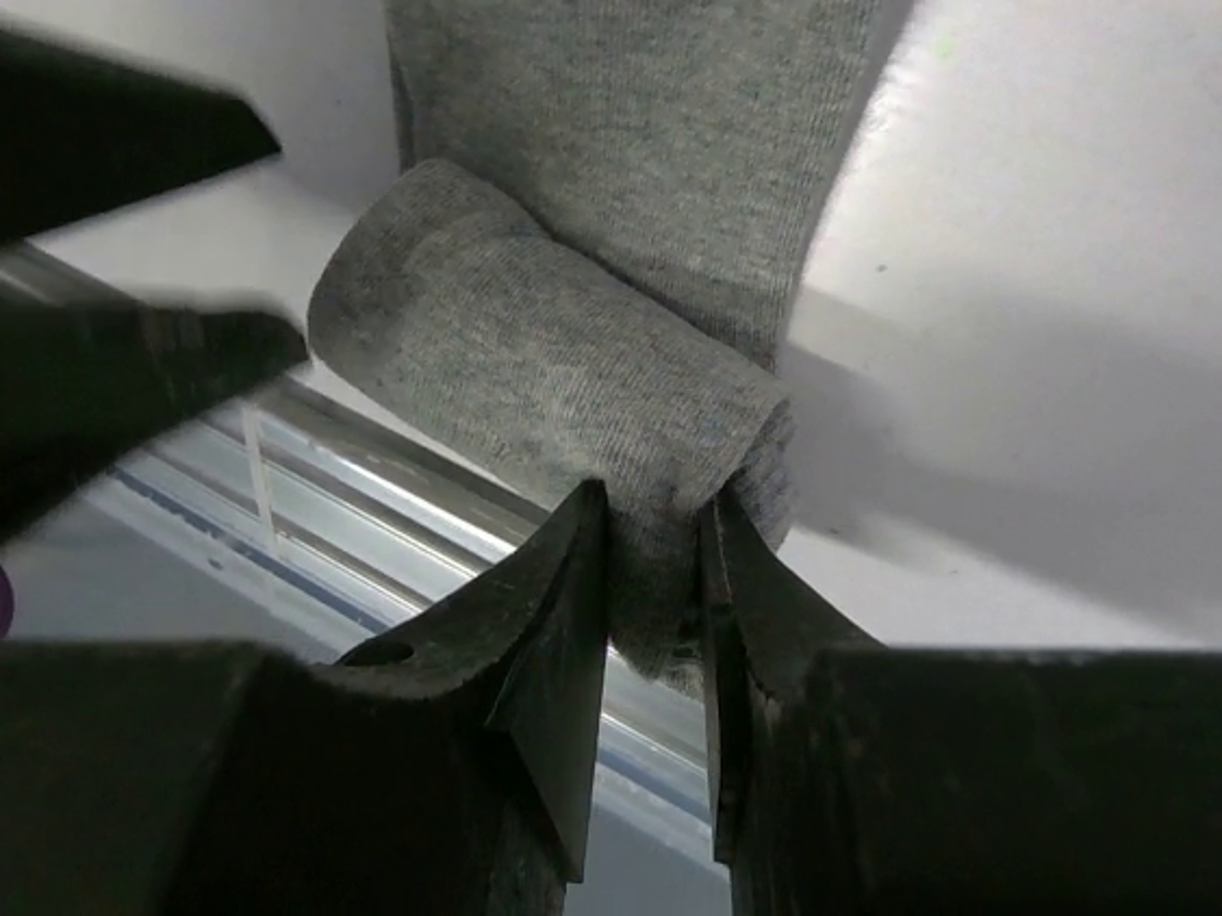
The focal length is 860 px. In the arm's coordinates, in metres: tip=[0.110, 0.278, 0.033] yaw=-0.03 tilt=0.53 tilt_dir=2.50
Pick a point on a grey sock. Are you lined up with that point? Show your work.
Grey sock: at (643, 53)
Where the gripper would land: (718, 421)
Gap right in the image: about -0.011 m
Gap up in the image: about 0.069 m
Image right, in the arm's axes = (cos(yaw), sin(yaw)) = (cos(-0.03), sin(-0.03)) = (1.000, -0.030)
Image up, in the arm's axes = (-sin(yaw), cos(yaw)) = (0.030, 1.000)
Move = gap right * image right + gap up * image up = -0.011 * (1.000, -0.030) + 0.069 * (0.030, 1.000) = (-0.009, 0.069) m
New position = tip + move = (0.110, 0.278) + (-0.009, 0.069) = (0.101, 0.347) m
Distance to move = sqrt((-0.009)^2 + 0.069^2) = 0.070 m
Lined up (within 0.02 m)? 0.070 >= 0.02, so no
